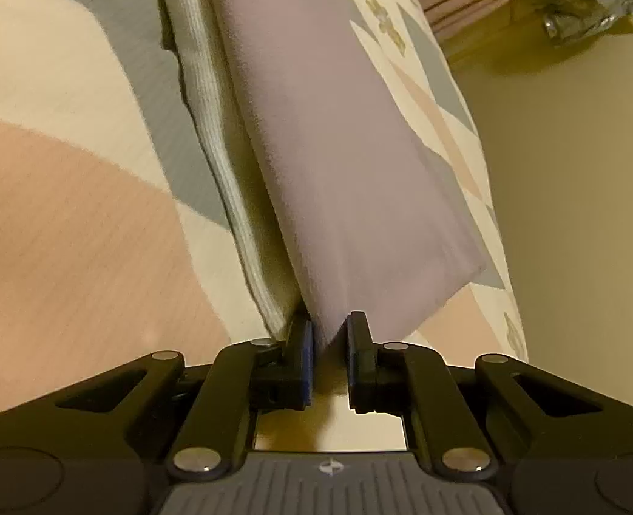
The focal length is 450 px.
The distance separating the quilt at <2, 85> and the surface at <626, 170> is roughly 173.6 cm.
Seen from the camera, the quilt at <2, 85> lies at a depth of 7.4 cm.
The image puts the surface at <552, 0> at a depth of 149.0 cm.
